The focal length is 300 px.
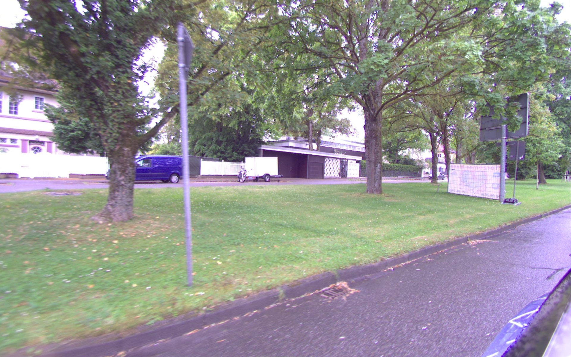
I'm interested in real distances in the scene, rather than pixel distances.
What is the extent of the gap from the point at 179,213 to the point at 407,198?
988cm

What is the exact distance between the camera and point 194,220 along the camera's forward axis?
23.8 ft

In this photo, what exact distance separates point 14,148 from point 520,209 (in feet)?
108

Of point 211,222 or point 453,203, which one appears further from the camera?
point 453,203

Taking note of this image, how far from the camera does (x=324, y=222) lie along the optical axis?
8179 millimetres

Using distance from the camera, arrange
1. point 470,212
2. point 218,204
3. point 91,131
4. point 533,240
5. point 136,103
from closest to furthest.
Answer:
1. point 136,103
2. point 91,131
3. point 533,240
4. point 218,204
5. point 470,212

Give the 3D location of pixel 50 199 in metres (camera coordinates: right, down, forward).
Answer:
(-6.75, 0.69, 8.62)

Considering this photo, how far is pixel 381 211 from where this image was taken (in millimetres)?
9903

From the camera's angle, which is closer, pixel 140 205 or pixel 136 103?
pixel 136 103

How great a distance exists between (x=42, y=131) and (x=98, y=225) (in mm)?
24835

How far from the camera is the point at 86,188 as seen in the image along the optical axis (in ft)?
36.1

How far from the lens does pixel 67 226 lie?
19.1 feet

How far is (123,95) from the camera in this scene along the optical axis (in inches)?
249

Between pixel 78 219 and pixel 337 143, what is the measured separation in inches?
1816

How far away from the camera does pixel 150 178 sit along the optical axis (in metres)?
18.7

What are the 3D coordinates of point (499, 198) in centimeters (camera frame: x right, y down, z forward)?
(1122, 115, 1521)

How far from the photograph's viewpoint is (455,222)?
884 centimetres

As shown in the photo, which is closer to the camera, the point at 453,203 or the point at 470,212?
the point at 470,212

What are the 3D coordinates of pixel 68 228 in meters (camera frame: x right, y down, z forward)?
(-4.19, 1.01, 5.80)

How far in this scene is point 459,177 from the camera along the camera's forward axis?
1744 cm

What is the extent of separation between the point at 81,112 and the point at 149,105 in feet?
5.30

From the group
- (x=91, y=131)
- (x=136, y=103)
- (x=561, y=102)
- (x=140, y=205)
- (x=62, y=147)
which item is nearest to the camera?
(x=136, y=103)

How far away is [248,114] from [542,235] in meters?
27.6
